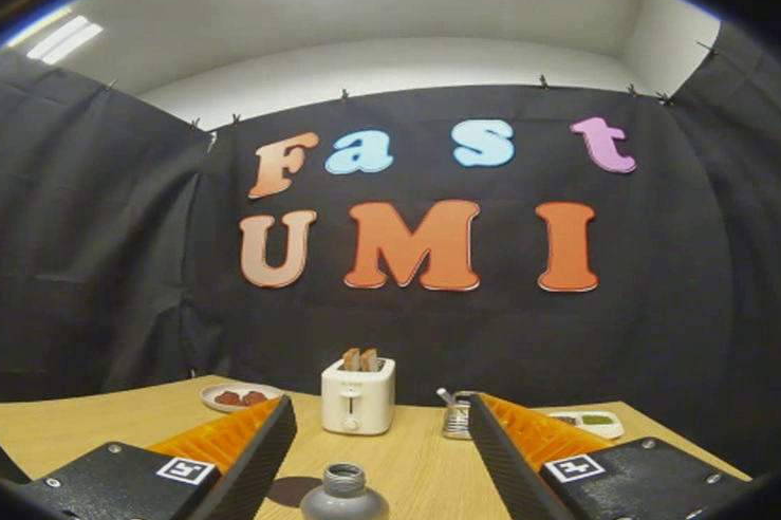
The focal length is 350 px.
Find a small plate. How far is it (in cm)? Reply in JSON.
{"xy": [239, 389], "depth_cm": 90.1}
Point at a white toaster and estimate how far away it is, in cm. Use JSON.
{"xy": [356, 391], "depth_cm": 64.0}
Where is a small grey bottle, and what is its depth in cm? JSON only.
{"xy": [342, 505], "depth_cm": 22.7}
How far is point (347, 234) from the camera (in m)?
1.034
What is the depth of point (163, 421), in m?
0.597
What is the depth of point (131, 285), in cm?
97.1
